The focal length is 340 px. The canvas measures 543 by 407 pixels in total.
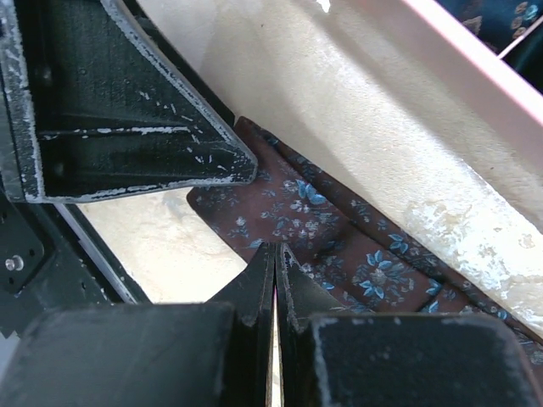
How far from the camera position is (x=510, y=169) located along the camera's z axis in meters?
0.162

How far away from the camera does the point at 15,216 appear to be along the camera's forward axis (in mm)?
269

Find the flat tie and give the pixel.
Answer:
(339,229)

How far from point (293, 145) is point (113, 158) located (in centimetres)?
10.5

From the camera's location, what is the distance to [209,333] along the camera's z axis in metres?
0.034

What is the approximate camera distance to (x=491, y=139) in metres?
0.163

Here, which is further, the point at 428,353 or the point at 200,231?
the point at 200,231

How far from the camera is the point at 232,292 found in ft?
0.296

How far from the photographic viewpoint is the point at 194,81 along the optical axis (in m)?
0.174

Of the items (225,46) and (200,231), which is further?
(200,231)

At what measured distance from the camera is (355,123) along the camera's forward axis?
183mm

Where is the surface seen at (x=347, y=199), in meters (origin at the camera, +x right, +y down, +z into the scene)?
(0.039, -0.005, 0.186)

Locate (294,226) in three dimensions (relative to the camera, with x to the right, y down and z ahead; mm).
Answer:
(9, 9, 172)

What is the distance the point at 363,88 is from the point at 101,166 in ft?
0.440

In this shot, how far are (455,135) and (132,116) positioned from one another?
0.150m

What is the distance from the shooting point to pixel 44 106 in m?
0.102

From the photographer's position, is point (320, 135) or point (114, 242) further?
point (114, 242)

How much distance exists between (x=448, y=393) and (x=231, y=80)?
20.3 cm
